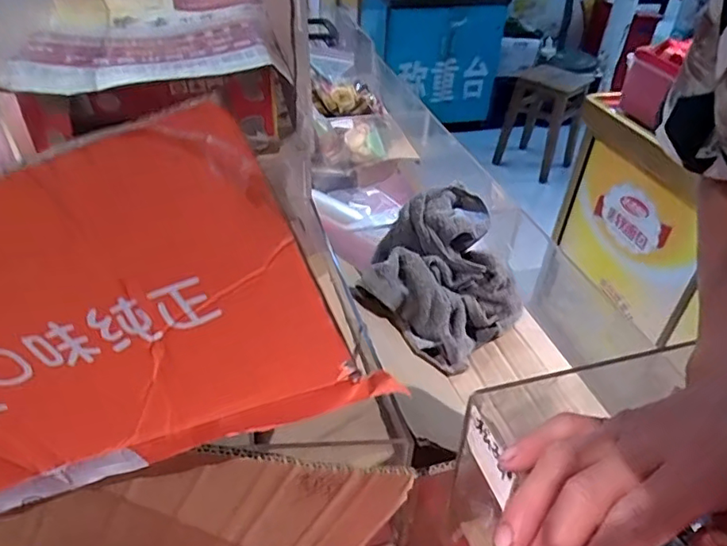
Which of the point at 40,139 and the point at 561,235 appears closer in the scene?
the point at 40,139

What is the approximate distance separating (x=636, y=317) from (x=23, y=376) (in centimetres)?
143.2

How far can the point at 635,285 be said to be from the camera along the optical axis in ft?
4.567

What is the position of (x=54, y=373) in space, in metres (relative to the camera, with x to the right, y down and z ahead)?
(-0.117, 0.038, 0.207)

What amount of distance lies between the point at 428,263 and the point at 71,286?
42.4 cm

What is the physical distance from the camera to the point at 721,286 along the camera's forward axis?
339 millimetres

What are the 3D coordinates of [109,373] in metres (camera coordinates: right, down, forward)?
(-0.099, 0.039, 0.212)

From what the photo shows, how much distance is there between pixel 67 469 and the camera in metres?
0.245

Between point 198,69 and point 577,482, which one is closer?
point 577,482

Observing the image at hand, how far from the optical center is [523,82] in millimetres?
2425

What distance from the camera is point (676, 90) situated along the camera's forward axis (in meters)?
0.350

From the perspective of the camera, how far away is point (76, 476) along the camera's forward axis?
0.249 metres

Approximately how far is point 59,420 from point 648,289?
1.392m

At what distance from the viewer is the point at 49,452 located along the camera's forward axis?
0.236 metres

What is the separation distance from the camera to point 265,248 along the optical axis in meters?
0.182

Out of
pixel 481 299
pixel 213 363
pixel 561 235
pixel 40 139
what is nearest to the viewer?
pixel 213 363

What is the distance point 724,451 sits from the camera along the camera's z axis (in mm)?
229

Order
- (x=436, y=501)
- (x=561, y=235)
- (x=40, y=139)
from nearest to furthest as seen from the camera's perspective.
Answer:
(x=436, y=501) → (x=40, y=139) → (x=561, y=235)

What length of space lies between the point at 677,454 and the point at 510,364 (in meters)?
0.331

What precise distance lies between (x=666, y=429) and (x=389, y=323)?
1.016ft

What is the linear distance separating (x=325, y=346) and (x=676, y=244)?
4.127 feet

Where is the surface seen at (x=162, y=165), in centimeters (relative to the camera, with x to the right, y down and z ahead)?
(-5.7, -3.1, 15.5)

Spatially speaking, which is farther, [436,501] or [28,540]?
[436,501]
